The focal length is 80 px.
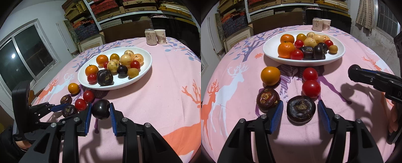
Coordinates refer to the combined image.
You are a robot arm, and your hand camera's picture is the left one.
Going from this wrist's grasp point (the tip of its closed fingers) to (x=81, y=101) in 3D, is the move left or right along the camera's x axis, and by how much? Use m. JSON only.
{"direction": "left", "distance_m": 0.047}

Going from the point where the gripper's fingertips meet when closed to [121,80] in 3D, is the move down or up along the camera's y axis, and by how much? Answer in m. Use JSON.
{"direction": "up", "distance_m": 0.050}

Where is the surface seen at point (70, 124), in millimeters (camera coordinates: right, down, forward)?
(-31, 39, 67)

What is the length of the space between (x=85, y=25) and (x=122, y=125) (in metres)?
1.874

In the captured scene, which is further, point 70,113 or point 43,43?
point 43,43

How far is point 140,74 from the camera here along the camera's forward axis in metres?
0.148

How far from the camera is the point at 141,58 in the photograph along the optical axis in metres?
0.201

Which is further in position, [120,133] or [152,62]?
[152,62]

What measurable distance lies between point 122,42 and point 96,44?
983mm

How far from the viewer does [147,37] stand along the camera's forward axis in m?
0.305

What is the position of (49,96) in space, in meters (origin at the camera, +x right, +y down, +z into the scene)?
(-0.257, 0.055, 0.320)

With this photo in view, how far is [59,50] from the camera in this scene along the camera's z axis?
125.2 centimetres

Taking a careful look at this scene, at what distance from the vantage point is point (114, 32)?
1.077 m

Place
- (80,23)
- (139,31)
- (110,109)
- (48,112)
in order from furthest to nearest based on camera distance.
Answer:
1. (80,23)
2. (139,31)
3. (48,112)
4. (110,109)

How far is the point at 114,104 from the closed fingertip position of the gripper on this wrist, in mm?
46

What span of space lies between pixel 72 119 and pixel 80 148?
0.315ft

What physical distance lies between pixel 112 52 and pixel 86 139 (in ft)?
1.135

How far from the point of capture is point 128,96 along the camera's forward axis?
165mm

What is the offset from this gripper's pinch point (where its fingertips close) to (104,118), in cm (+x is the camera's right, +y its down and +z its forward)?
(0.4, 1.4, -1.9)

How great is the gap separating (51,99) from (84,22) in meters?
1.817

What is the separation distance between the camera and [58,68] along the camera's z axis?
1.309 metres

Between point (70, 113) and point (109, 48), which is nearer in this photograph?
point (70, 113)

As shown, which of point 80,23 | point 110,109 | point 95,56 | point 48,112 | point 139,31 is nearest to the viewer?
point 110,109

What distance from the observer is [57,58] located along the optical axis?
1.277 m

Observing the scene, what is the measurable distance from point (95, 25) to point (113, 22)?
376mm

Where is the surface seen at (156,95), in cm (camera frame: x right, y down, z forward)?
(11.8, 2.2, 13.3)
